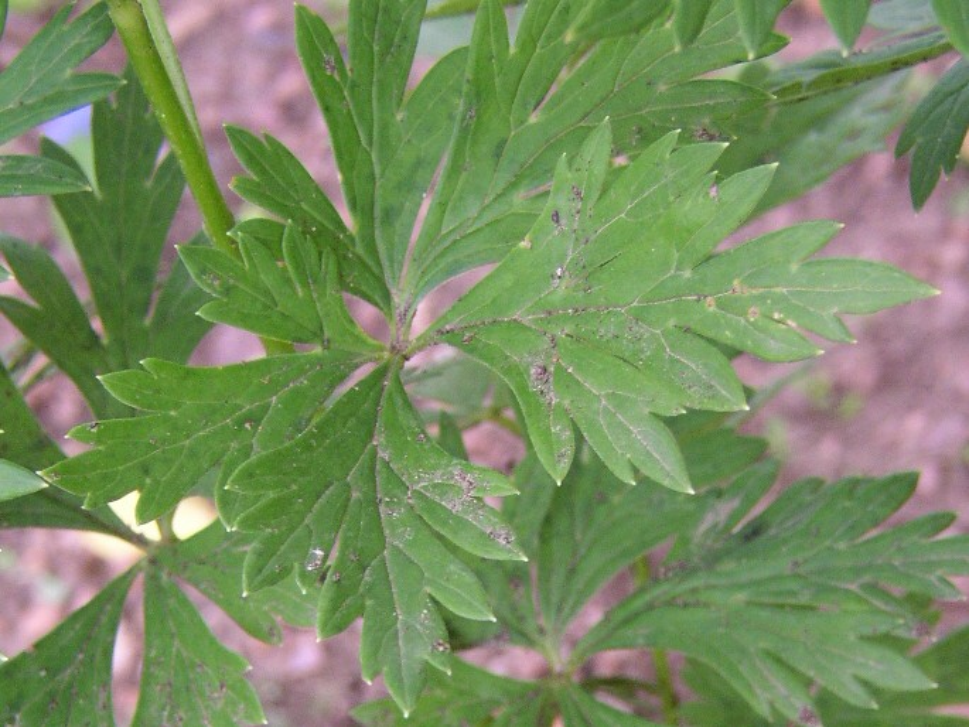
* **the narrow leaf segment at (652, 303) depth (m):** 0.205
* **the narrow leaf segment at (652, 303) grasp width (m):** 0.046
